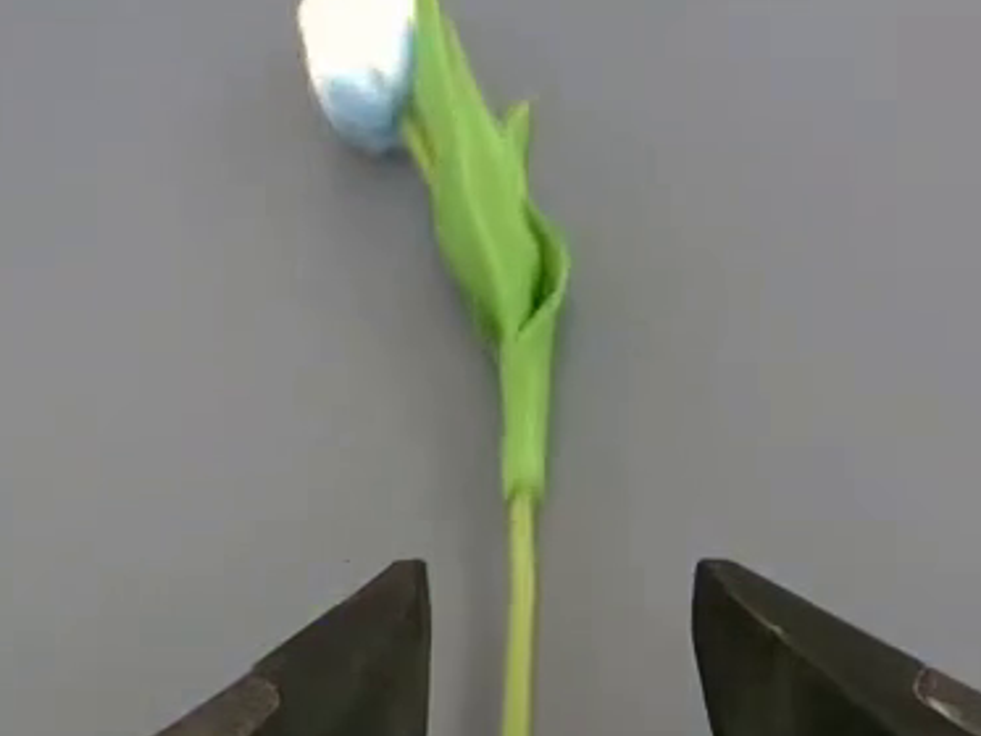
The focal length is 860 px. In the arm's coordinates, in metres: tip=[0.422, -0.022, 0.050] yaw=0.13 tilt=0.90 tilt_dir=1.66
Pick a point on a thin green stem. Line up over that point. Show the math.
Thin green stem: pixel (519, 626)
Where the gripper would land: (531, 695)
Error right in the image ≈ -0.003 m
Error up in the image ≈ 0.011 m
Image right, in the arm's axes = (cos(yaw), sin(yaw)) = (cos(0.13), sin(0.13)) = (0.992, 0.130)
Image up, in the arm's axes = (-sin(yaw), cos(yaw)) = (-0.130, 0.992)
Move = error right × image right + error up × image up = -0.003 × (0.992, 0.130) + 0.011 × (-0.130, 0.992) = (-0.004, 0.011) m
Goal = tip + move = (0.422, -0.022) + (-0.004, 0.011) = (0.418, -0.011) m
Distance to move = √((-0.004)² + 0.011²) = 0.012 m
Lined up already (within 0.02 m)? 0.012 < 0.02, so yes
